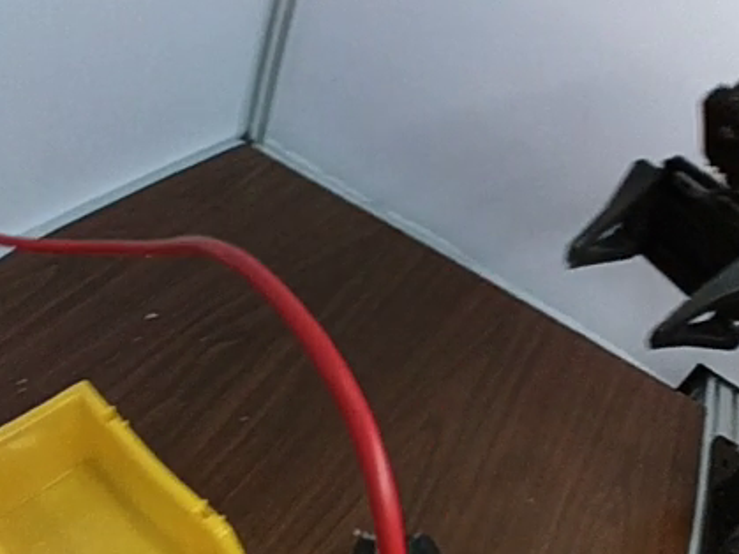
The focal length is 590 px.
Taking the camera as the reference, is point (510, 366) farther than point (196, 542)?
Yes

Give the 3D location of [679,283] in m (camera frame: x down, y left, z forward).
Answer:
(0.005, -0.191, 0.333)

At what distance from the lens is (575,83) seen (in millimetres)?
612

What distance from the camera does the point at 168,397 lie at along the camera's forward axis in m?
0.460

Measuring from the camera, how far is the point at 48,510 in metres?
0.350

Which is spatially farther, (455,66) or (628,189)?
(455,66)

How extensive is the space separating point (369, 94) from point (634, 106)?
0.333 meters

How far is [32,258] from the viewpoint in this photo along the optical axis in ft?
1.728

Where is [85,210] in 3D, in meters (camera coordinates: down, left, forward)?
(-0.071, 0.314, 0.603)

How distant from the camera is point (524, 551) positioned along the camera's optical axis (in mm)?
434

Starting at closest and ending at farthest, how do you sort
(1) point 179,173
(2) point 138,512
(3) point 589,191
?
(2) point 138,512 → (3) point 589,191 → (1) point 179,173

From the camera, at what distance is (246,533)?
39.0cm

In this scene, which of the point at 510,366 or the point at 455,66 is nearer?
the point at 510,366

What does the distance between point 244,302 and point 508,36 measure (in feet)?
1.350

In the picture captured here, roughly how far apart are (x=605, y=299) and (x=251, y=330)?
44.1 cm

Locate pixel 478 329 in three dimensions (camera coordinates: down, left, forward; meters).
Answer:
(0.057, -0.119, 0.638)

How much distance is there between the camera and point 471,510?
45.5 centimetres

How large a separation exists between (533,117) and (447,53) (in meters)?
0.128

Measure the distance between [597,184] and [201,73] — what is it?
0.500 meters

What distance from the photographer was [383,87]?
2.399 ft

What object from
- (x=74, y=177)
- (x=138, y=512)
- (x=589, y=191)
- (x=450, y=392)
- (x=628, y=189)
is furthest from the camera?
(x=589, y=191)

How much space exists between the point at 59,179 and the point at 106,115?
0.282 feet

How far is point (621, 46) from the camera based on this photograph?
0.566 m
